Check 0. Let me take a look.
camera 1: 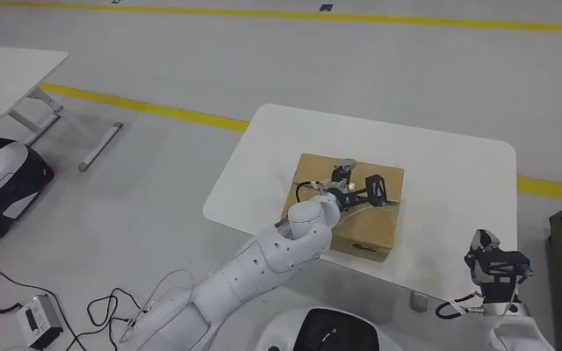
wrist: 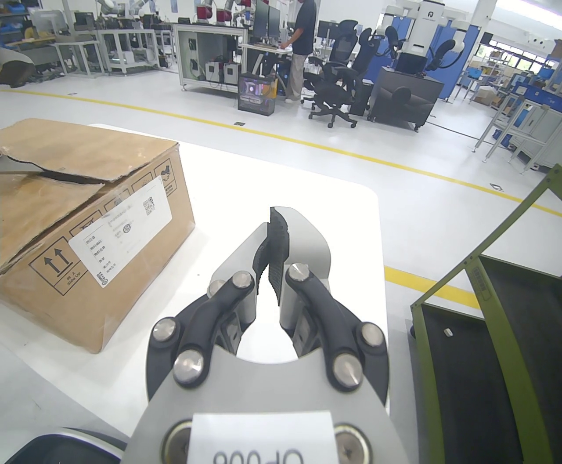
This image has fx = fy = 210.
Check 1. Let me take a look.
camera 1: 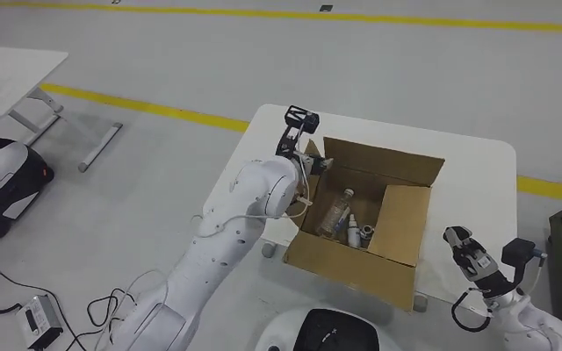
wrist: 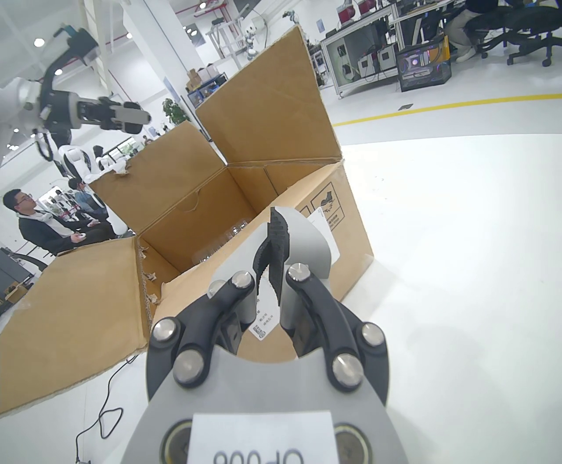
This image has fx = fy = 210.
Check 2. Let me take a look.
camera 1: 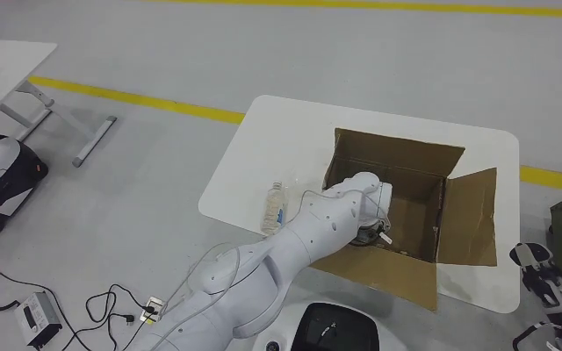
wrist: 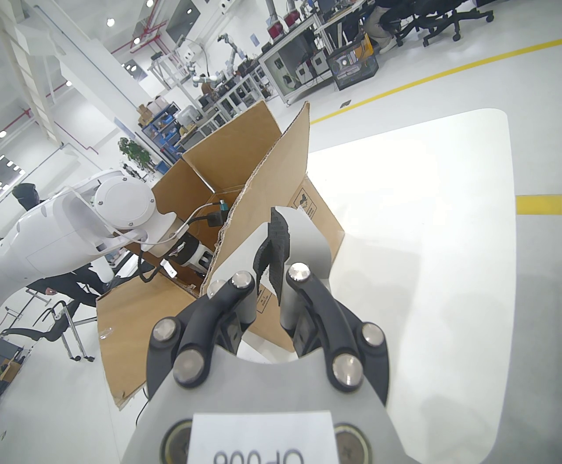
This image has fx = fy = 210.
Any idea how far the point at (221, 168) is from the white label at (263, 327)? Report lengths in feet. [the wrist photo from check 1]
1.0 ft
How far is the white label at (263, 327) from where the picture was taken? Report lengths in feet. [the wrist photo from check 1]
0.6 ft
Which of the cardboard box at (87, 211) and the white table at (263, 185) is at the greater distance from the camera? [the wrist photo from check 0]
the white table
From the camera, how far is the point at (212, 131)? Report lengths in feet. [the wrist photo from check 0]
7.8 ft
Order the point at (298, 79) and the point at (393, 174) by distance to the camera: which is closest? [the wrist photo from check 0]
the point at (393, 174)
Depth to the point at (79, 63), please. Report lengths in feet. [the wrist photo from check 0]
12.7 ft
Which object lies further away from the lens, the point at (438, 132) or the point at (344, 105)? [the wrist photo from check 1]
the point at (344, 105)
